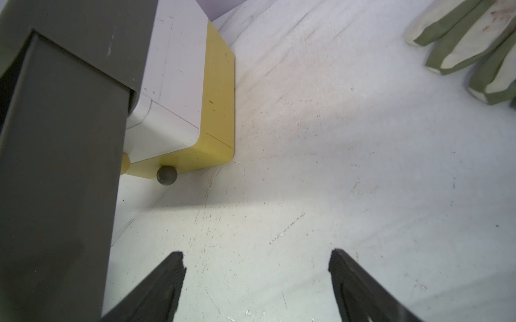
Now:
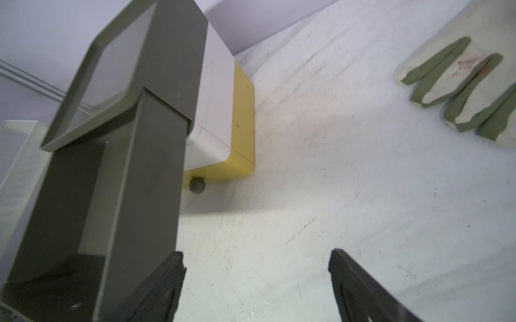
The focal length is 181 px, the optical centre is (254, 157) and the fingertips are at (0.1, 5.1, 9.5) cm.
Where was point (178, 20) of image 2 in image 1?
out of view
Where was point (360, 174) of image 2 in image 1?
[359, 160]
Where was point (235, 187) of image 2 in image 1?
[212, 177]
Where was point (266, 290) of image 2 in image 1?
[246, 297]
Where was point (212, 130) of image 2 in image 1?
[170, 105]
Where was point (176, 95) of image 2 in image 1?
[106, 53]
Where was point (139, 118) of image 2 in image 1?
[25, 73]
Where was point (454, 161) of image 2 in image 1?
[480, 141]
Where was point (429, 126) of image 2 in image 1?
[448, 98]
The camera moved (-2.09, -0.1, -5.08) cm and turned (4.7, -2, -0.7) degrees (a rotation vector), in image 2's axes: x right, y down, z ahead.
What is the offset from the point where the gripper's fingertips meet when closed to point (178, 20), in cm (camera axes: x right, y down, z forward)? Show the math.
In image 1: out of view, so can't triangulate
Depth by eye ~ 22.0 cm
Right of the camera ~ -9.3 cm
Down from the camera ~ -15.5 cm
From the fingertips = (right, down, depth) - fingertips = (-9.3, -15.5, 22.0) - (0.1, 5.1, 9.5) = (-9.4, -20.6, 12.5) cm
Would the fingertips close on that exact spot? no
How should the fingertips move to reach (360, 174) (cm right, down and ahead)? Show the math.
In image 1: (359, 160)
Lens distortion: small
Corrected for the turn = (359, 160) rotated by (-4.7, 2, 0.7) degrees = (368, 176)
Disparity in x = 368 - 360 = 8 px, too small to triangulate
Depth by eye ~ 24.2 cm
Right of the camera ~ 14.1 cm
Down from the camera ~ 2.1 cm
From the fingertips = (right, down, depth) - fingertips = (14.1, 2.1, 24.2) - (0.1, 5.1, 9.5) = (14.0, -3.0, 14.7) cm
Would the fingertips close on that exact spot? no
